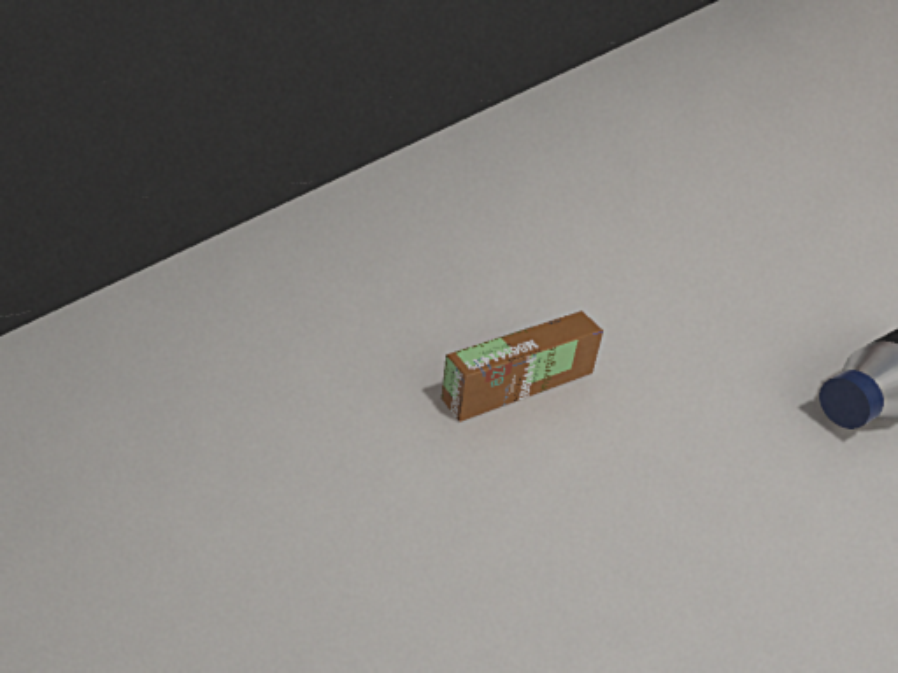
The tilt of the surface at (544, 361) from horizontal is 90°.
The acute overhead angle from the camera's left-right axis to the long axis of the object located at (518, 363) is 30°.
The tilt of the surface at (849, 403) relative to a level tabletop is 90°.
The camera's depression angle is 40°.
